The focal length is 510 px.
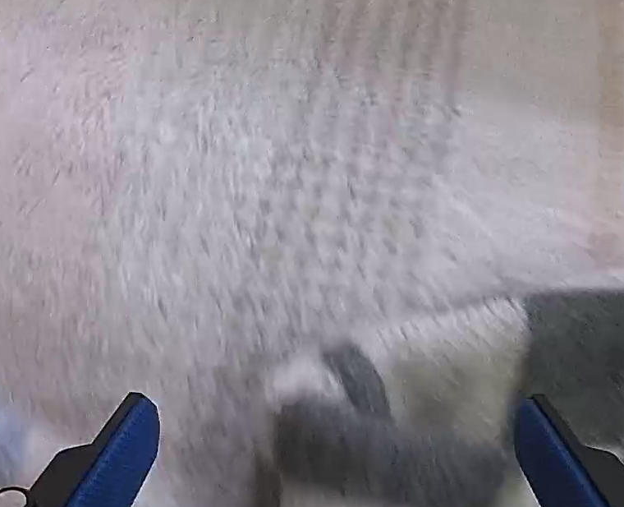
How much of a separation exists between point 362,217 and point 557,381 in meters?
0.08

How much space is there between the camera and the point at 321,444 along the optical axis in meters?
0.13

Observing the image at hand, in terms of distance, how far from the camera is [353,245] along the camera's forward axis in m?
0.14

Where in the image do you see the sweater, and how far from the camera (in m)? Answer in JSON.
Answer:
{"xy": [501, 475], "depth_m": 0.129}

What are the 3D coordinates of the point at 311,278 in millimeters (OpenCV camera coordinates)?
(0, 7, 137)

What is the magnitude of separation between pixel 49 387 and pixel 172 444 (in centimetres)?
4.0

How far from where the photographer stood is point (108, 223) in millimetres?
135

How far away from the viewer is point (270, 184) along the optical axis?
0.14 meters

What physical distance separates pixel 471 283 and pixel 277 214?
0.06 meters

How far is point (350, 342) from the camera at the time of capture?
0.14m

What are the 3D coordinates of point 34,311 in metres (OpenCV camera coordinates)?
(-0.081, 0.016, 0.129)

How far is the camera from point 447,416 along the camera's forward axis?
0.13 m

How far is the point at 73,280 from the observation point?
13.1cm

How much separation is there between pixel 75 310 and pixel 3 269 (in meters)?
0.03

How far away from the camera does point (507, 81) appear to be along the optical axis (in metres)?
0.15
